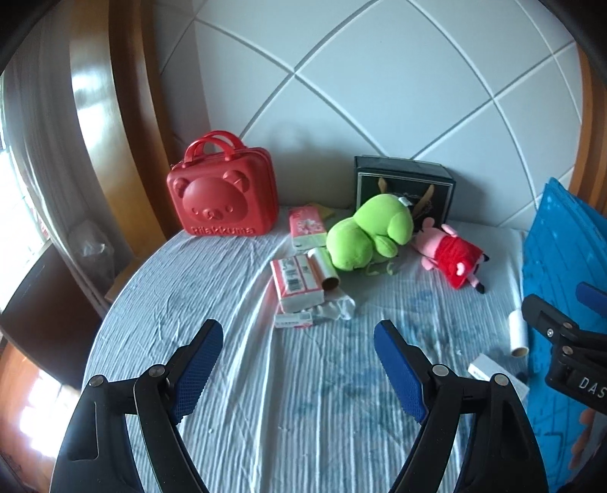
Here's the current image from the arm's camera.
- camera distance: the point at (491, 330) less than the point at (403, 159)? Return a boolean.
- true
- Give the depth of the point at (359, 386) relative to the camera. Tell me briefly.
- Relative to the camera, the point at (359, 386) sits at a depth of 335 millimeters.
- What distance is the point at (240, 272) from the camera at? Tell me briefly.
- The point at (240, 272) lies at roughly 557 millimeters from the camera.
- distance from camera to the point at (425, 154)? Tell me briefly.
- The point at (425, 154) appears at a camera distance of 573 millimeters.
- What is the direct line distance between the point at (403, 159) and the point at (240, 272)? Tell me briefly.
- As the crow flies, the point at (403, 159) to the point at (240, 272) is 548 millimeters.
